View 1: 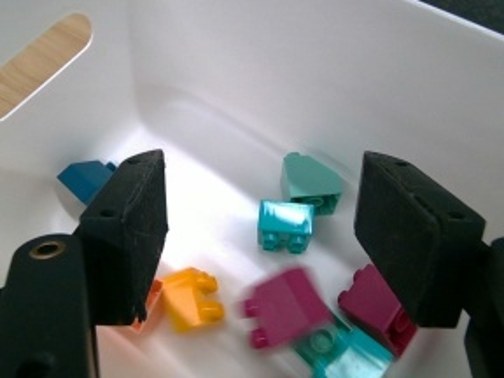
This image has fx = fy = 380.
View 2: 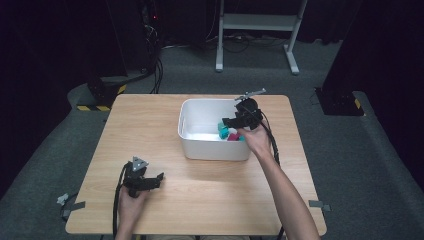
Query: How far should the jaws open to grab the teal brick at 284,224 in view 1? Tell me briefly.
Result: Looks like 1.2 in.
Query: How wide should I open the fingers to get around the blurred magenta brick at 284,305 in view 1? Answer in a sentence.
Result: It's about 1.4 in across.
